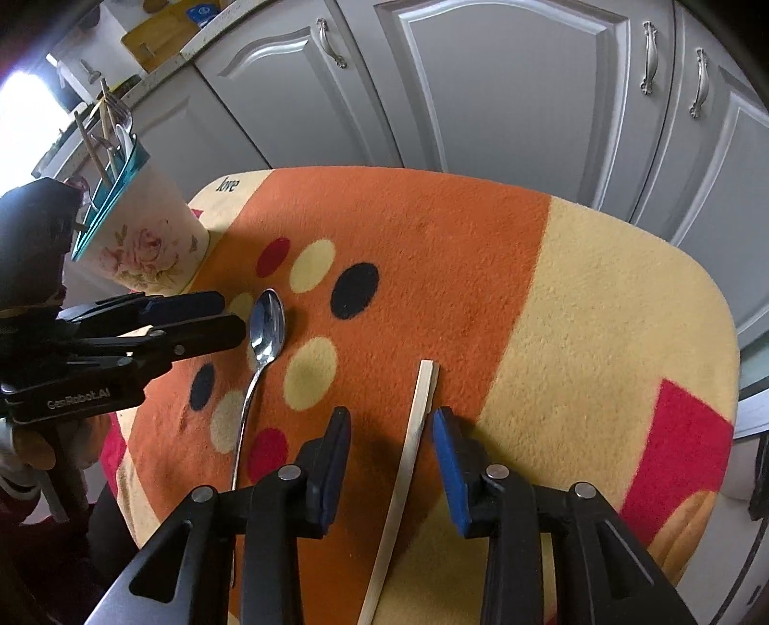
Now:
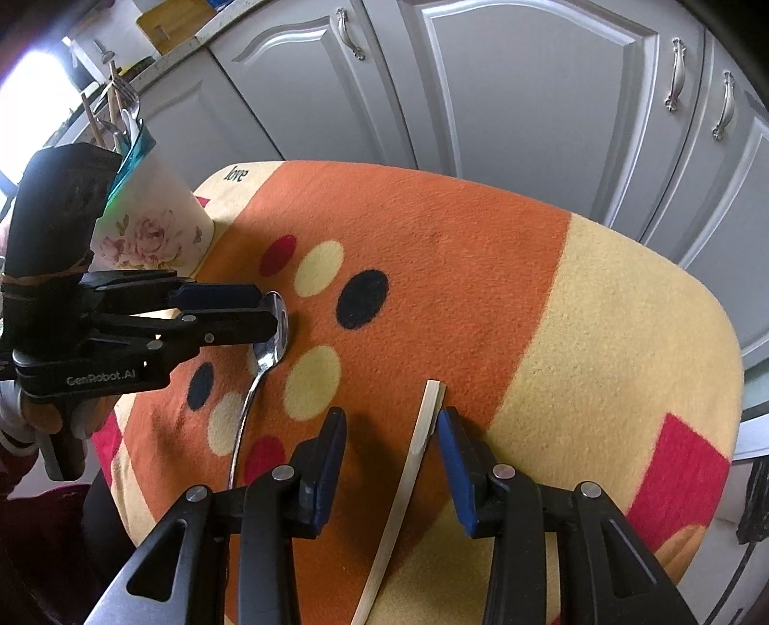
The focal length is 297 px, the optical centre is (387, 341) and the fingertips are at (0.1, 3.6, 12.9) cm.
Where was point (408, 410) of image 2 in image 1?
[405, 390]
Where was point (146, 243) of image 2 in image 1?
[144, 253]
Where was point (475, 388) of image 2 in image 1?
[468, 365]
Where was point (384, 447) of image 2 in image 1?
[383, 430]
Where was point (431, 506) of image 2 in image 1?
[429, 492]
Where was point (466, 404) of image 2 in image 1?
[461, 380]
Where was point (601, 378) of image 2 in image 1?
[592, 347]
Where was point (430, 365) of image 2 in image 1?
[423, 346]
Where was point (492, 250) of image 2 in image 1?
[477, 234]
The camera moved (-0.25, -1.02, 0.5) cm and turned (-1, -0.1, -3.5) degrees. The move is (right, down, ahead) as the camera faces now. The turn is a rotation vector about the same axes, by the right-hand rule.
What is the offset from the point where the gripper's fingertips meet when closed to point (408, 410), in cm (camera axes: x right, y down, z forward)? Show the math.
Same point in image 1: (405, 390)
Lens distortion: small
With the camera's turn undone = (405, 390) rotated by (1, 0.1, 3.5) degrees = (403, 386)
Parallax in y = 386 − 410 = -24 px
Pixels from centre = 386 − 341 = 45 px
Depth = (focal length × move down − pixels from centre × move ahead) / parallax = (297 × (-1.02) − 45 × 0.5) / (-24) = (-302.94 − 22.5) / (-24) = -325.44 / (-24) = 13.6 cm
Right of the camera = (x − centre x) × depth / focal length = (408 − 387) × 13.6 / 297 = 1.0 cm
Down from the camera = (y − centre y) × depth / focal length = (410 − 341) × 13.6 / 297 = 3.2 cm
Offset = (right, down, depth) − fingertips = (1.0, 3.2, 13.6) − (0.1, 3.6, 12.9) = (0.9, -0.4, 0.7) cm
Would the fingertips close on that exact spot? maybe
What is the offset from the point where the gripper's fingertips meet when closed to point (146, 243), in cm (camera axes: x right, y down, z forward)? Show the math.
Same point in image 1: (144, 253)
Lens distortion: too large to triangulate
Depth ≈ 17.1 cm
Right of the camera ≈ -19.5 cm
Down from the camera ≈ -7.9 cm
Offset = (right, down, depth) − fingertips = (-19.5, -7.9, 17.1) − (0.1, 3.6, 12.9) = (-19.6, -11.5, 4.2) cm
Would the fingertips close on that exact spot? no
